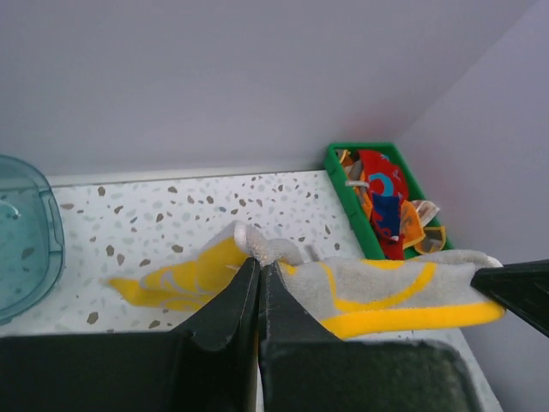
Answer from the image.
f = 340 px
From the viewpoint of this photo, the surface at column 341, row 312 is 7.2 inches away.
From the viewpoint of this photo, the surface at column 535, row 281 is 8.7 inches away.
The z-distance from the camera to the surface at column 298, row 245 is 28.9 inches.
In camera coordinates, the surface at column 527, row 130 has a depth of 27.1 inches.
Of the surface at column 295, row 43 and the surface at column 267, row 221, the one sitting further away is the surface at column 267, row 221.
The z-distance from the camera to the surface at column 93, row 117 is 20.7 inches.
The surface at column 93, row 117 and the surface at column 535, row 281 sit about 23.3 inches from each other.
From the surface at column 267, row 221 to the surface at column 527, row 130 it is 22.7 inches.
